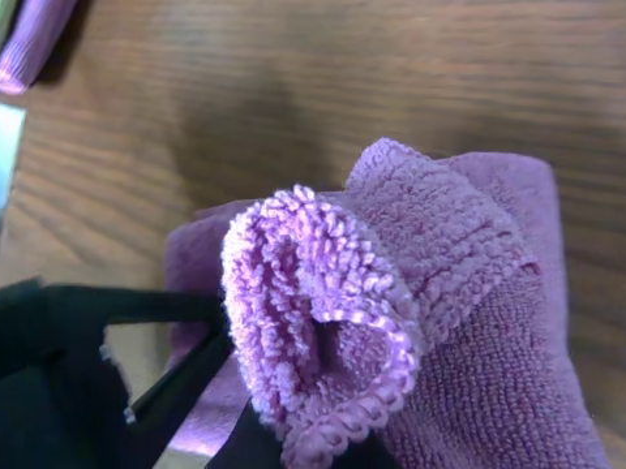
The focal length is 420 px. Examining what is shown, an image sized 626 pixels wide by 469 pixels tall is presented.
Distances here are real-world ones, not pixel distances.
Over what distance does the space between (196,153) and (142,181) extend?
38 mm

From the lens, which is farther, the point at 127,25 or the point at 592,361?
the point at 127,25

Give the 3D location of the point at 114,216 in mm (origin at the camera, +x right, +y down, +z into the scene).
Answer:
(-115, -10, 238)

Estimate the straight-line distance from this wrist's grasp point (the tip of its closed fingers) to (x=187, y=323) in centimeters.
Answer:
9.4

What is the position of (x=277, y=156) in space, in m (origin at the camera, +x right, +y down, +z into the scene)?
(-0.018, -0.038, 0.205)

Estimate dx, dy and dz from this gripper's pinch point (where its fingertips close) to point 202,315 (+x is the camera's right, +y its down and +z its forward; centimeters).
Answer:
(-4.0, -0.2, 7.1)

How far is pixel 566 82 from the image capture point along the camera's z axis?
0.16m

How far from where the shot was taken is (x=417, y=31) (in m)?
0.19

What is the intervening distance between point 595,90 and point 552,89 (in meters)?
0.01

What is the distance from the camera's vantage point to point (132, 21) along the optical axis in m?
0.26

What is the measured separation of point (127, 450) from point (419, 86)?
0.574ft

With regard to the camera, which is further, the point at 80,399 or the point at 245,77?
the point at 245,77

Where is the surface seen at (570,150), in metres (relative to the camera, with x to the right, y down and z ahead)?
(0.095, -0.031, 0.160)

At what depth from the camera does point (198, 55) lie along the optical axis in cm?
23.5

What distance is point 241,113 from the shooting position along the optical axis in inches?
8.55

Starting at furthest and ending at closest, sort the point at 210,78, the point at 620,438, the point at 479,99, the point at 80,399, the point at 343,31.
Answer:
the point at 210,78
the point at 343,31
the point at 479,99
the point at 620,438
the point at 80,399

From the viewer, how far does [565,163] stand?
0.523 ft

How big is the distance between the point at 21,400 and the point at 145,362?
0.399ft

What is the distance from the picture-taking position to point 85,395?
0.382 feet

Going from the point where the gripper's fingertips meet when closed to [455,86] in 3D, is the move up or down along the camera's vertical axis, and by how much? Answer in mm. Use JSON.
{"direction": "up", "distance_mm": 97}

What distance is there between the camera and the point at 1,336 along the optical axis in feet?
0.30

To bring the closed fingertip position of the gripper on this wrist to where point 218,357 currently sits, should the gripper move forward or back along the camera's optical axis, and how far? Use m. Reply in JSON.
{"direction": "forward", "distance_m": 0.069}

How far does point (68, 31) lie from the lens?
0.932 ft

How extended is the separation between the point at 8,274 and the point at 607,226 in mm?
322

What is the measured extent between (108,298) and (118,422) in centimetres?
3.7

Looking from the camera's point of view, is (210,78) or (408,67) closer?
(408,67)

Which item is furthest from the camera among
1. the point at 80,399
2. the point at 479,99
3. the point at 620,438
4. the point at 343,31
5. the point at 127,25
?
the point at 127,25
